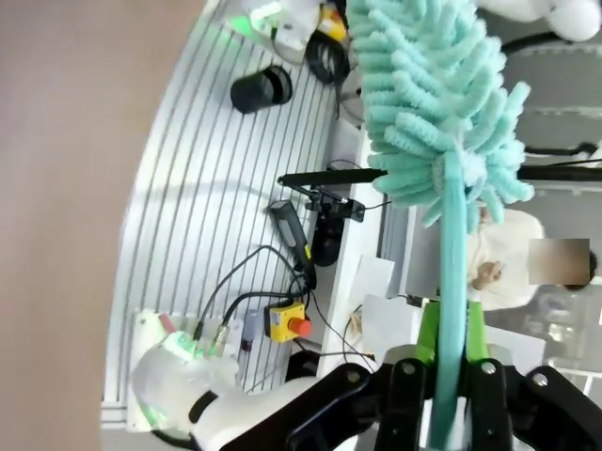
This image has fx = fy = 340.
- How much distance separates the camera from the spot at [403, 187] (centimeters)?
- Measured from the camera, the spot at [403, 187] is 16.2cm away.
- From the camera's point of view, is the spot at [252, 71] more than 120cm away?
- no
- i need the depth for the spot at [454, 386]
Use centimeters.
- From where the picture was taken, the spot at [454, 386] is about 11.0cm away.
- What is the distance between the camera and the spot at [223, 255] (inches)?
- In camera coordinates, the spot at [223, 255] has a depth of 25.2in.
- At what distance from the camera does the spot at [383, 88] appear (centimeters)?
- The estimated depth of the spot at [383, 88] from the camera is 15.4cm.
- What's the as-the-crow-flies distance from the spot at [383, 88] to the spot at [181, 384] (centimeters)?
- A string stretched from the spot at [383, 88] to the spot at [181, 384] would measure 47.4cm.
